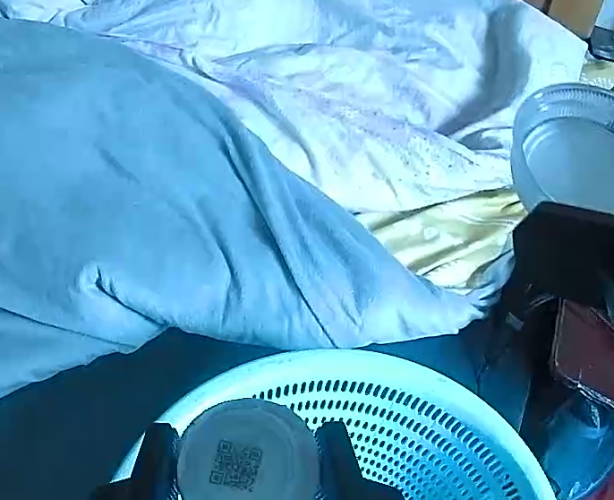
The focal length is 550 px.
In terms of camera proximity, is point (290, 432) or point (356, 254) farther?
point (356, 254)

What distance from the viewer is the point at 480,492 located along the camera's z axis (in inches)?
17.01

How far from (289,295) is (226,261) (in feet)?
0.218

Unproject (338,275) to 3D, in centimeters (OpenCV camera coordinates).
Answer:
(2.9, 2.3, 51.0)

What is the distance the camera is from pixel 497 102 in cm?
66.0

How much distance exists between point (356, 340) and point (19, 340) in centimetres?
31.8

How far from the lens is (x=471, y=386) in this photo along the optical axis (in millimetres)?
562

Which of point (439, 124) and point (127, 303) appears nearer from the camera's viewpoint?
point (127, 303)

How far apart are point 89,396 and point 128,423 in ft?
0.155

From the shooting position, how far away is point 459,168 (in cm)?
57.2

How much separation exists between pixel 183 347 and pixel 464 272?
32.0cm

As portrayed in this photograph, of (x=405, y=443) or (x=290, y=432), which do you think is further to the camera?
(x=405, y=443)

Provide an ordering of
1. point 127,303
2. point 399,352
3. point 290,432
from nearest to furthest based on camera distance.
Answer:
point 290,432
point 127,303
point 399,352

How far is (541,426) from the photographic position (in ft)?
2.039

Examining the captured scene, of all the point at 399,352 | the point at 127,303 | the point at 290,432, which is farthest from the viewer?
the point at 399,352

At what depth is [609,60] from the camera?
0.801 meters

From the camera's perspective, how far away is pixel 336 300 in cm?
51.2

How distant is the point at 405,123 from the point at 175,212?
0.284 metres

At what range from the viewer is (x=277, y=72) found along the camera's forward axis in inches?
26.33

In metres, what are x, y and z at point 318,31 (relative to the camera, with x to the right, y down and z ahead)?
(0.021, -0.296, 0.709)

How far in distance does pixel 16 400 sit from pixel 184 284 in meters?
0.202

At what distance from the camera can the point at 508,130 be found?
63.6cm

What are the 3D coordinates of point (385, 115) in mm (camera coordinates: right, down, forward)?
(93, -157, 628)
